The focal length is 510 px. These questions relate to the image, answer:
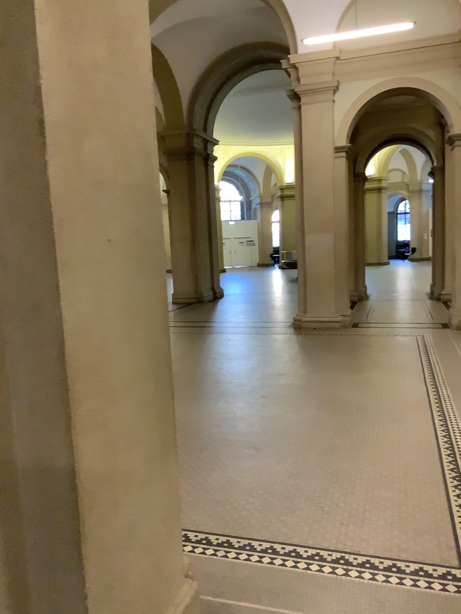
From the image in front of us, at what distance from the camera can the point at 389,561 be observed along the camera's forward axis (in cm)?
252

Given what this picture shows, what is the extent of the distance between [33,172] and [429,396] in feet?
14.8

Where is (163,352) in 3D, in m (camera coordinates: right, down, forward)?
(-0.25, 0.20, 1.95)

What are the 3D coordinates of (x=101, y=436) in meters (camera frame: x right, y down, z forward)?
(-0.38, 0.41, 1.52)

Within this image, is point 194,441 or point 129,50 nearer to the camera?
point 129,50

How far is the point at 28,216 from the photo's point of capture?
1.34 metres

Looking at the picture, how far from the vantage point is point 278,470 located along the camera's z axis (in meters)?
3.58

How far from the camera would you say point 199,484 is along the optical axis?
341cm

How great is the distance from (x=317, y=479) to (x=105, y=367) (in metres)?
2.31

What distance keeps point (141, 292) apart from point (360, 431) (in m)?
2.99

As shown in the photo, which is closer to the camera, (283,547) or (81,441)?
(81,441)

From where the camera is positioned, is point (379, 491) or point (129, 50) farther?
point (379, 491)

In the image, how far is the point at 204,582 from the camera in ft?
8.02

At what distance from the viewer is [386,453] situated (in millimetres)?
3740

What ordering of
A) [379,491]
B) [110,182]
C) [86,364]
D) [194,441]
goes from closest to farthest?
[86,364]
[110,182]
[379,491]
[194,441]

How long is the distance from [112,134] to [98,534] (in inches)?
47.9

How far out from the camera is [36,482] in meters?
1.43

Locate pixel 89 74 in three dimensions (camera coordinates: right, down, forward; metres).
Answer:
(-0.40, -0.65, 1.47)

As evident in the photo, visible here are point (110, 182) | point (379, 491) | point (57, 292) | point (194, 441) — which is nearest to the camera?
point (57, 292)

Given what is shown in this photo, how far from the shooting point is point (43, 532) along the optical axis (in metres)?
1.45

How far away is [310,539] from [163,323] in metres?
1.60

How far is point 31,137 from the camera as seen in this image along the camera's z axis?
4.31 ft

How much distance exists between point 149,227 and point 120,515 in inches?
36.8
